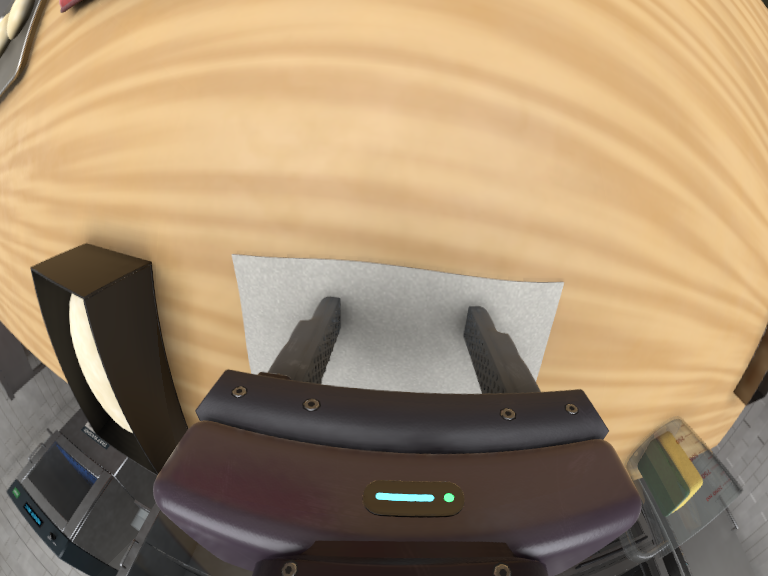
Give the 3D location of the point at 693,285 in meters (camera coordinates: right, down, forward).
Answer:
(0.258, -0.002, 0.143)

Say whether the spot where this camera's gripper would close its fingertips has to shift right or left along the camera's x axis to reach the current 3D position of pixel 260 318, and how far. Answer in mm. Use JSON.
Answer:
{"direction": "left", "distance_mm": 88}

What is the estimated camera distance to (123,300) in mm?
136

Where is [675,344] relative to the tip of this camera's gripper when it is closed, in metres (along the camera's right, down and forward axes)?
(0.252, 0.034, 0.001)

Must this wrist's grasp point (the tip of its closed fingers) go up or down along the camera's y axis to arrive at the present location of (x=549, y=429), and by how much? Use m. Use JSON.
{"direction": "down", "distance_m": 0.019}

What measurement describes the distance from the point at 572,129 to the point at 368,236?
12.9 cm

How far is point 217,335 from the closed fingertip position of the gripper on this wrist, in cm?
13.0

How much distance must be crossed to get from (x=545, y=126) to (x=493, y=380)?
12.9cm

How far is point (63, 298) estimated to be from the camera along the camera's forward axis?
0.448ft

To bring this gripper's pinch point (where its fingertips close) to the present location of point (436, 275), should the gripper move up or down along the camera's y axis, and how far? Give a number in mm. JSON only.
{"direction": "up", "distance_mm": 23}

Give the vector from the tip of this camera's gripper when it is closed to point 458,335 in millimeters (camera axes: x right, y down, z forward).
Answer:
(33, 12, 4)

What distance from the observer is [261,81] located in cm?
11.8

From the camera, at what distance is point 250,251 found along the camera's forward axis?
0.155 metres

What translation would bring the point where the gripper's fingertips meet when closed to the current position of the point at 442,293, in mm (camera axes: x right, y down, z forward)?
(21, -14, -6)

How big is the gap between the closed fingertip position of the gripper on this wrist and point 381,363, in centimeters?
3.6

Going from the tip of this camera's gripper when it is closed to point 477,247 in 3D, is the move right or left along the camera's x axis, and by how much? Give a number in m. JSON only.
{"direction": "right", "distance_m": 0.038}

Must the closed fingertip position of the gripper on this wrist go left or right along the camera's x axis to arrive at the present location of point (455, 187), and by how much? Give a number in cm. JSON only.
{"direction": "right", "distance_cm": 2.5}

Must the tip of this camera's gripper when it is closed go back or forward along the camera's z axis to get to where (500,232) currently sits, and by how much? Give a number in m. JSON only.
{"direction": "back", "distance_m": 0.020}

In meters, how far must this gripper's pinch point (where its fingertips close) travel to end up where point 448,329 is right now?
0.027

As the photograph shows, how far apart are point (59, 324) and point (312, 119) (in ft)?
0.872
